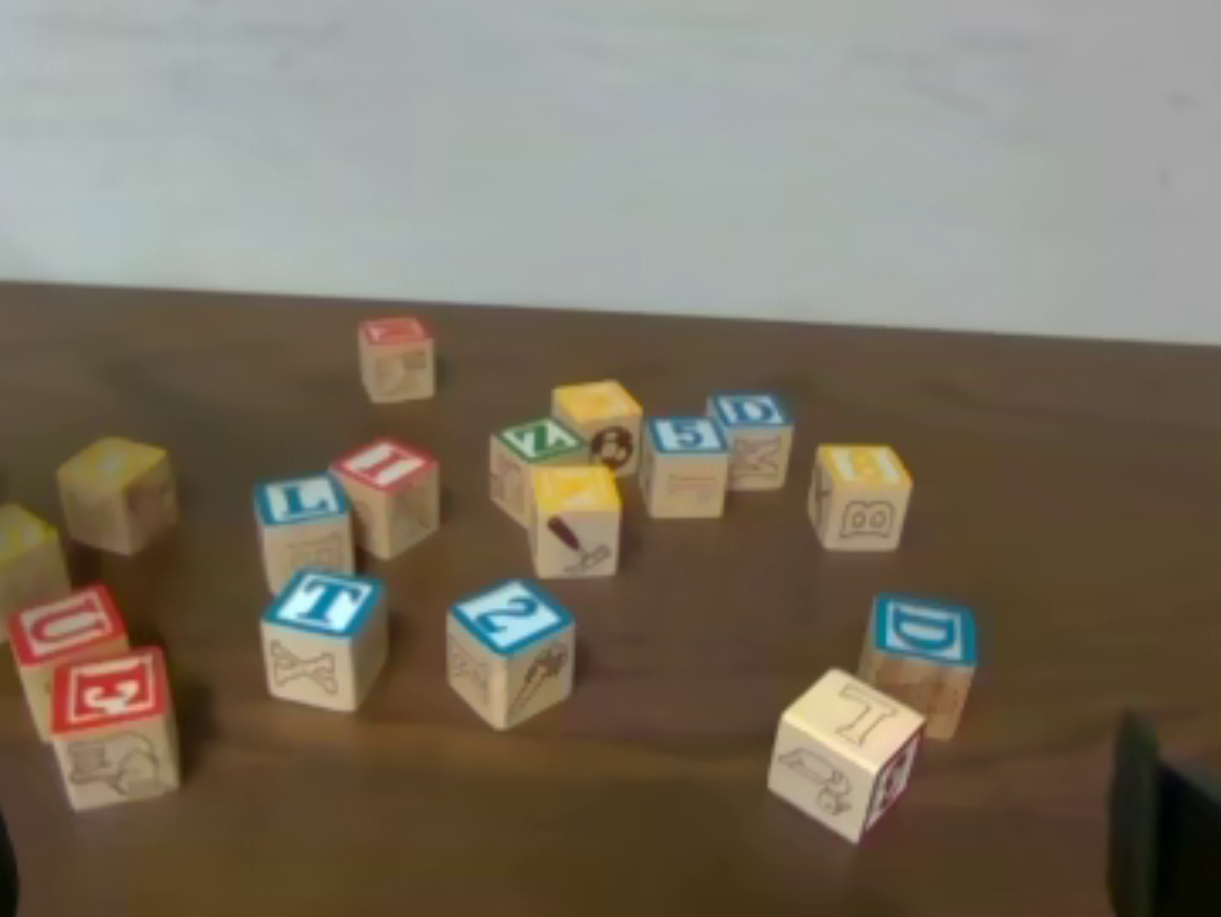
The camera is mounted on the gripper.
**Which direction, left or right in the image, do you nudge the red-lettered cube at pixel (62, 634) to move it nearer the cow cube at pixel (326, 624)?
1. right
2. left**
1

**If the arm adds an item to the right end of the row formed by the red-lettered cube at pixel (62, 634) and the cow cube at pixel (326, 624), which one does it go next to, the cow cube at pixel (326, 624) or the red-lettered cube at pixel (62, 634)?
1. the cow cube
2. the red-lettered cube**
1

